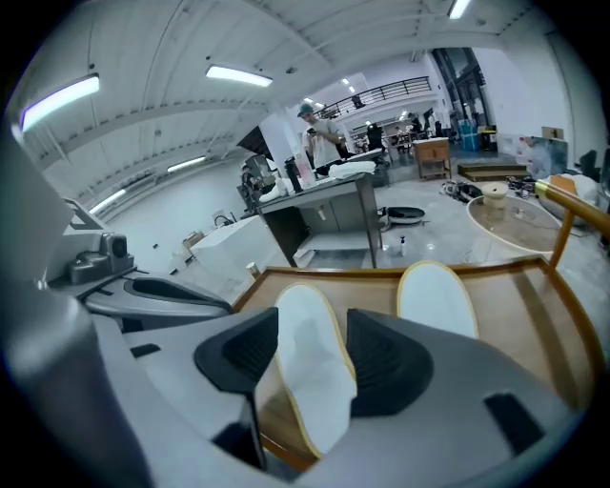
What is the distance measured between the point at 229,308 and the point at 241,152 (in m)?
6.190

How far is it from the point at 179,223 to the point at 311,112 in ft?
14.845

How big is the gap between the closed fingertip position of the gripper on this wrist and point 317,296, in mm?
151

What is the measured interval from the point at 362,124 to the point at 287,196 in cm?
653.5

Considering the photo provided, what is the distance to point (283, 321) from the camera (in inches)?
8.86

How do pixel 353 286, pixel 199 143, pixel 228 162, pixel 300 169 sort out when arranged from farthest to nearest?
pixel 228 162
pixel 199 143
pixel 300 169
pixel 353 286

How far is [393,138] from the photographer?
3.733 metres

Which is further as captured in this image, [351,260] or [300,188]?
[351,260]

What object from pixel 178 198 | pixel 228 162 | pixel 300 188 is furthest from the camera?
pixel 228 162

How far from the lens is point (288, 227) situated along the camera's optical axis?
1.315 metres

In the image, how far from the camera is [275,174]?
2.892 ft

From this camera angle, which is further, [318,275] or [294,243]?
[294,243]

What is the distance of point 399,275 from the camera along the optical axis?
22.2cm

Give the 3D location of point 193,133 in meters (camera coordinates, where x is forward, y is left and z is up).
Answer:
(2.323, 2.681, 2.487)

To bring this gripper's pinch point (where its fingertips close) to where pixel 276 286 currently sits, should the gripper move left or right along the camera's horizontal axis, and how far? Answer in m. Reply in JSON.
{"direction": "left", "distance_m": 0.069}

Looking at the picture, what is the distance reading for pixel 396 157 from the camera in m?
3.627

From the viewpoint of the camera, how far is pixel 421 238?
1139 millimetres

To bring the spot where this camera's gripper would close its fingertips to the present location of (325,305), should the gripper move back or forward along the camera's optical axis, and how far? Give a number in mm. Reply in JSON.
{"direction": "forward", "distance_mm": 122}

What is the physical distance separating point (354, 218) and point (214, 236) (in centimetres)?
194.2

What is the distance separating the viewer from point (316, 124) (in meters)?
1.425

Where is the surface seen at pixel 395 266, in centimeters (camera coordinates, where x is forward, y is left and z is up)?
(103.3, -67.5, -20.1)

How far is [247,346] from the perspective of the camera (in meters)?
0.060

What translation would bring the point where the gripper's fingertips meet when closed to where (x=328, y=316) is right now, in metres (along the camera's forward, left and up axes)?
(0.103, -0.036, -0.066)

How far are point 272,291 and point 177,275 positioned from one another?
187.28 inches

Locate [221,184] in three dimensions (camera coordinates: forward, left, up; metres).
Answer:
(4.394, 3.084, 1.986)

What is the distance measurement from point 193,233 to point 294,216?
3.892 m
